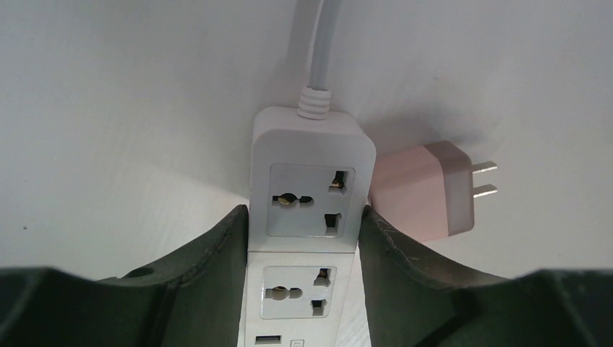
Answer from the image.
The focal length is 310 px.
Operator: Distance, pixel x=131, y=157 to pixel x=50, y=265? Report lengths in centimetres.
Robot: About 8.6 centimetres.
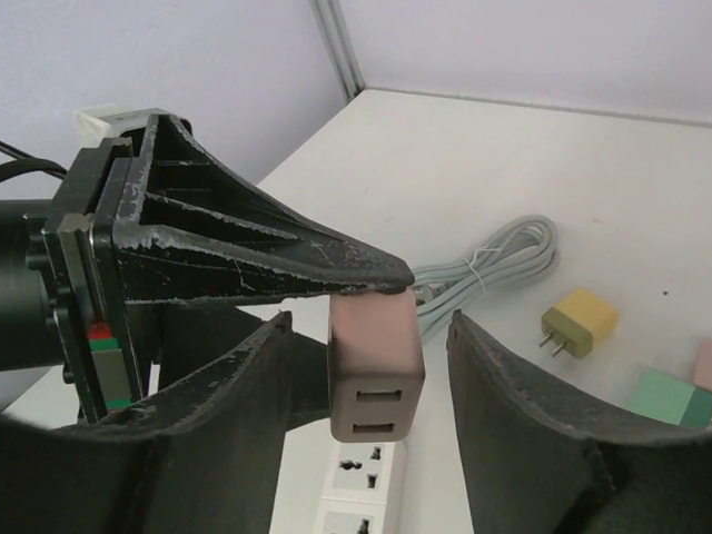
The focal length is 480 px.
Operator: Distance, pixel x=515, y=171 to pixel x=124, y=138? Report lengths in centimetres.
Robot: About 46.7 centimetres.
